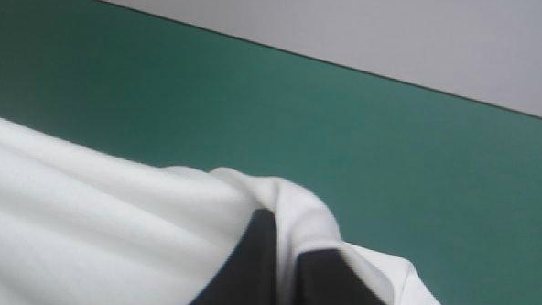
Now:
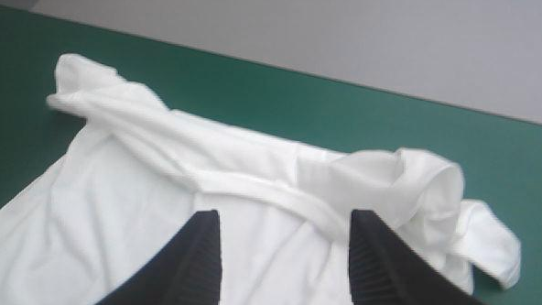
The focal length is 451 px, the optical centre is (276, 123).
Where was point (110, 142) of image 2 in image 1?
out of view
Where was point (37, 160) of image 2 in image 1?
out of view
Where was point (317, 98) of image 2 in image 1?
[119, 51]
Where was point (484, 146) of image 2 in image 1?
[385, 137]
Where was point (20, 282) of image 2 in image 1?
out of view
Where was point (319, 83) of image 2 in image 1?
[128, 26]
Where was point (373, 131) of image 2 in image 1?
[210, 111]
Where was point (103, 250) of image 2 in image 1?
out of view
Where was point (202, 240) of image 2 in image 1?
on the gripper
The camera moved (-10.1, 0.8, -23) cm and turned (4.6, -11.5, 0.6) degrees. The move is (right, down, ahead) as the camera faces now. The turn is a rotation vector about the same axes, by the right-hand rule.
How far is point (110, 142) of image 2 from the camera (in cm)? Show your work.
Match in image 1: out of view, so can't triangulate
Depth by eye ≈ 56.4 cm
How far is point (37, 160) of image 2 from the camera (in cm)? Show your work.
Match in image 1: out of view, so can't triangulate
Depth by eye ≈ 57.0 cm
